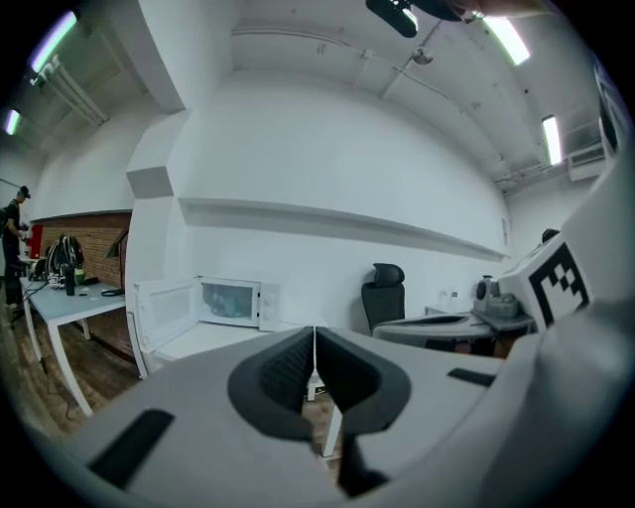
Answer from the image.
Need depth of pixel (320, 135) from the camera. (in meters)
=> I'd estimate 0.940 m.
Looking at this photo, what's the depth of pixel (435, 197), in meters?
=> 1.162 m from the camera.
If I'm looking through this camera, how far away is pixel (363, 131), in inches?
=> Its depth is about 40.1 in.
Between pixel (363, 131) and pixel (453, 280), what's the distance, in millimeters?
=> Around 1896 mm.
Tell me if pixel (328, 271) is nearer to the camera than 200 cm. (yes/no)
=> Yes
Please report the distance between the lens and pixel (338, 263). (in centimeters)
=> Depth: 110.3 cm.
